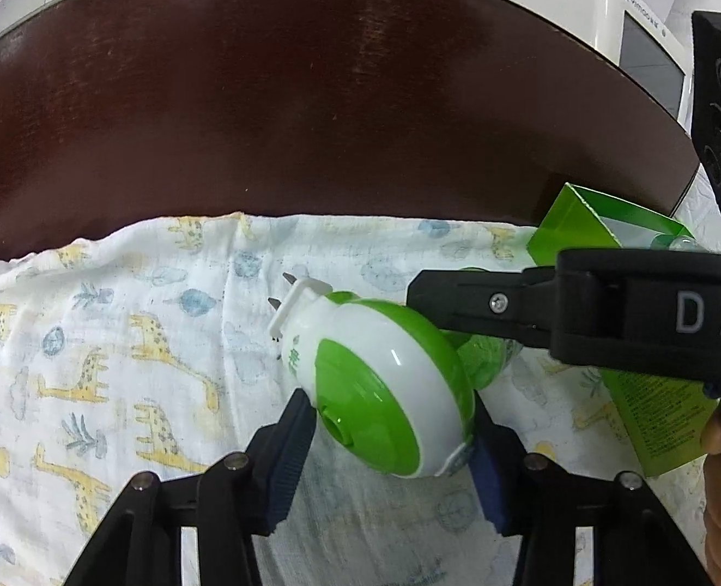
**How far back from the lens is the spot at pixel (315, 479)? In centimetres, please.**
Approximately 11 cm

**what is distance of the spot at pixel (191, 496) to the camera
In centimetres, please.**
Approximately 7 cm

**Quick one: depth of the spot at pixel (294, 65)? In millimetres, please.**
Approximately 122 mm

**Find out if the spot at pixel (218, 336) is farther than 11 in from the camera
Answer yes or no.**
No

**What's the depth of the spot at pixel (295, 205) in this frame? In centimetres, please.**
Approximately 18 cm

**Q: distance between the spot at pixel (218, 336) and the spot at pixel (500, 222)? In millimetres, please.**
Approximately 198 mm

